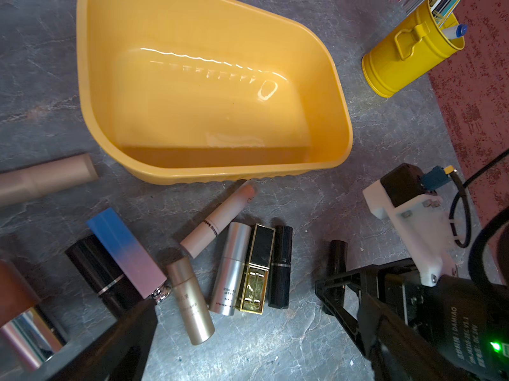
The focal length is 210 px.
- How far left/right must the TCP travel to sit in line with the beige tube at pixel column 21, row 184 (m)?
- 0.163 metres left
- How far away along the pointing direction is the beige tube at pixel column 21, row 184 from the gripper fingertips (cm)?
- 7.1 centimetres
